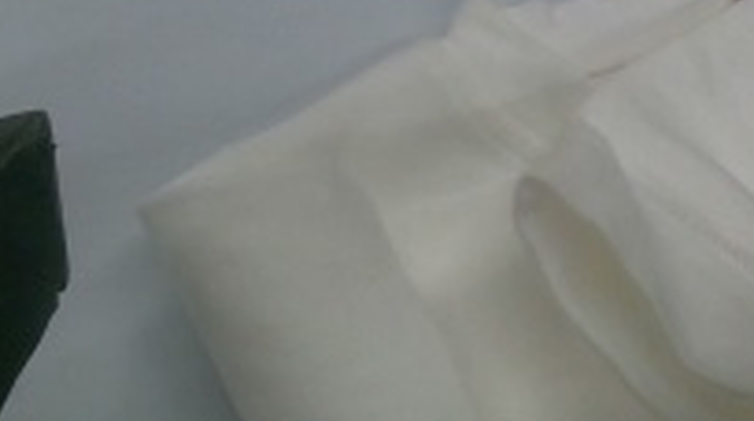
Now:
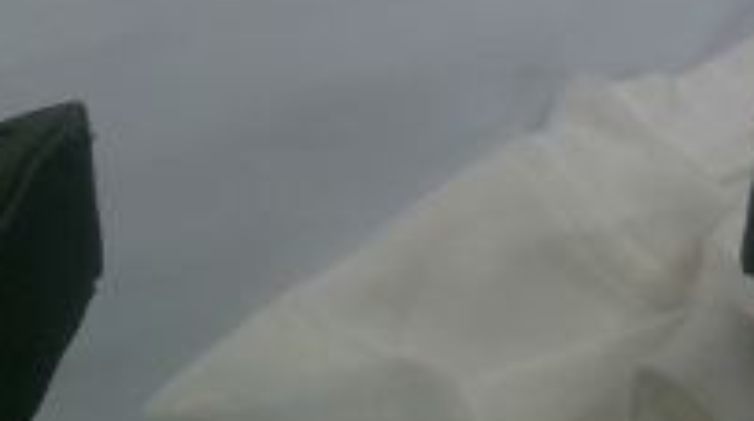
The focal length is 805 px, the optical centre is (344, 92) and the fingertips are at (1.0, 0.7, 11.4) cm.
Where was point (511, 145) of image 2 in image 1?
[421, 46]
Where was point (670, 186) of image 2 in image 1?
[542, 73]
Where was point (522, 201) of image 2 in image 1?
[428, 83]
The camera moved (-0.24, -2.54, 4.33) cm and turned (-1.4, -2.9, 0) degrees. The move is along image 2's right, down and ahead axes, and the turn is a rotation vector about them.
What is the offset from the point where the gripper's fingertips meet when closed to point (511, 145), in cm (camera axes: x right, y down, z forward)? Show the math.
In image 1: (421, 46)
Lens distortion: small
Without the rotation = (421, 46) rotated by (1.4, 2.9, 0) degrees = (463, 26)
Parallax in y = 26 − 145 = -119 px
Pixels from centre = 26 − 92 = -66 px
Depth = (focal length × move down − pixels from centre × move ahead) ÷ parallax = (805 × (-2.54) − (-66) × 4.33) ÷ (-119) = (-2044.7 − (-285.78)) ÷ (-119) = -1758.92 ÷ (-119) = 14.8 cm
Right of the camera = (x − centre x) × depth ÷ focal length = (511 − 344) × 14.8 ÷ 805 = 3.1 cm
Down from the camera = (y − centre y) × depth ÷ focal length = (145 − 92) × 14.8 ÷ 805 = 1.0 cm
From the fingertips = (right, down, depth) − fingertips = (3.1, 1.0, 14.8) − (1.0, 0.7, 11.4) = (2.1, 0.3, 3.4) cm
Is that point where the fingertips would close? no
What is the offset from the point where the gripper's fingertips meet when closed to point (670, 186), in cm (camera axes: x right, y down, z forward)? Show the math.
In image 1: (542, 73)
Lens distortion: small
Without the rotation = (542, 73) rotated by (1.4, 2.9, 0) degrees = (586, 53)
Parallax in y = 53 − 186 = -133 px
Pixels from centre = 53 − 92 = -39 px
Depth = (focal length × move down − pixels from centre × move ahead) ÷ parallax = (805 × (-2.54) − (-39) × 4.33) ÷ (-133) = (-2044.7 − (-168.87)) ÷ (-133) = -1875.83 ÷ (-133) = 14.1 cm
Right of the camera = (x − centre x) × depth ÷ focal length = (670 − 344) × 14.1 ÷ 805 = 5.7 cm
Down from the camera = (y − centre y) × depth ÷ focal length = (186 − 92) × 14.1 ÷ 805 = 1.6 cm
From the fingertips = (right, down, depth) − fingertips = (5.7, 1.6, 14.1) − (1.0, 0.7, 11.4) = (4.7, 0.9, 2.7) cm
Is that point where the fingertips would close? no
